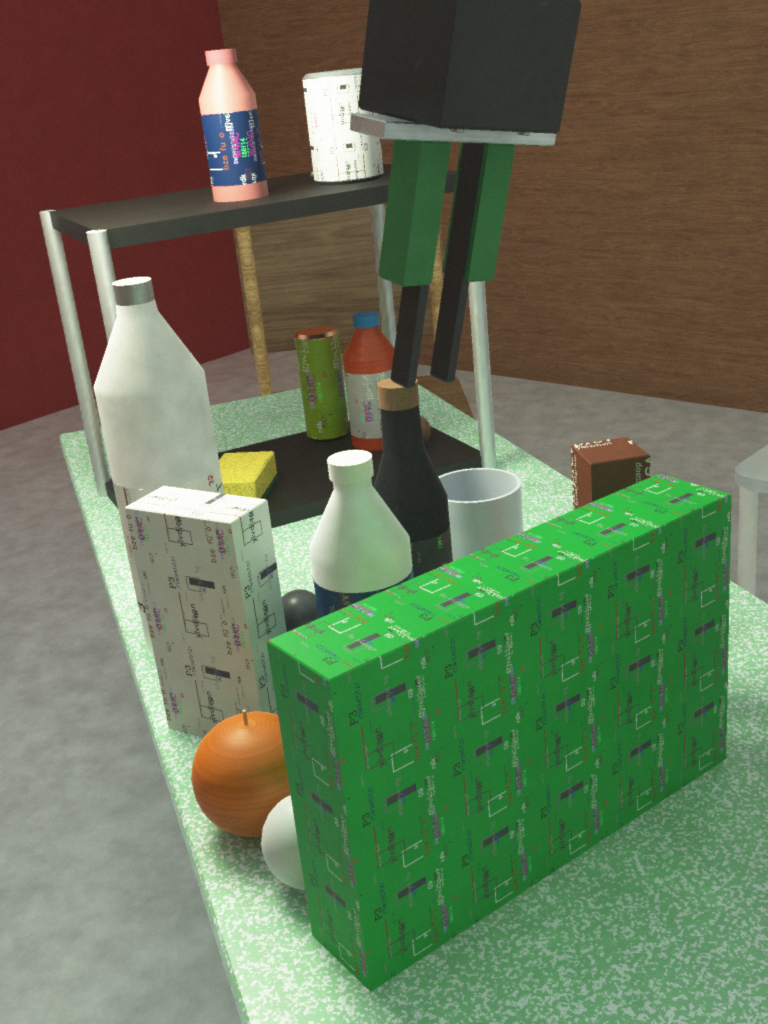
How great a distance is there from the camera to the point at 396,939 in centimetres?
60.3

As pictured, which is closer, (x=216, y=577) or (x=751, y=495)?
(x=216, y=577)

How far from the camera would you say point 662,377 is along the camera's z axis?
3.589m

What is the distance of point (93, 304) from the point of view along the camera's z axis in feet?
13.746

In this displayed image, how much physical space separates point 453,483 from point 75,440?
2.364 feet

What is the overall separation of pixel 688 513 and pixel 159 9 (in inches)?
160.27

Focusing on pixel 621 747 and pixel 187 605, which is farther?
pixel 187 605

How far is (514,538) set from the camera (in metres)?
0.656

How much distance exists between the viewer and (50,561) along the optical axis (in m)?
2.881

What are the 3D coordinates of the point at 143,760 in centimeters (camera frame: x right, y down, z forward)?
(-42.5, 43.9, 201.2)

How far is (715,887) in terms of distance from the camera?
2.130 feet

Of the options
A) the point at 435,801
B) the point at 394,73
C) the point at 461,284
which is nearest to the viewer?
the point at 394,73

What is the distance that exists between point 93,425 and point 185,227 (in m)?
0.332

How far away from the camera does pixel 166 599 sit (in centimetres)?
80.6

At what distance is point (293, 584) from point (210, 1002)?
2.340 feet

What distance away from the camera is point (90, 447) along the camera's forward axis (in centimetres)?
132.3

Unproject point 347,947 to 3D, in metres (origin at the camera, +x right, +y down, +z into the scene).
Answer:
(-0.020, 0.233, 0.608)
